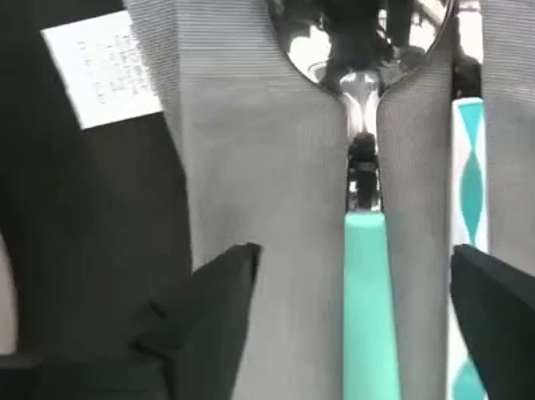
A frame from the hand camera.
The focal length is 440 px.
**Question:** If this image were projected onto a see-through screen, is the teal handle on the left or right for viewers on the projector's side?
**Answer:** right

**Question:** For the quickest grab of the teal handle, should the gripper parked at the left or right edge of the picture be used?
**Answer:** right

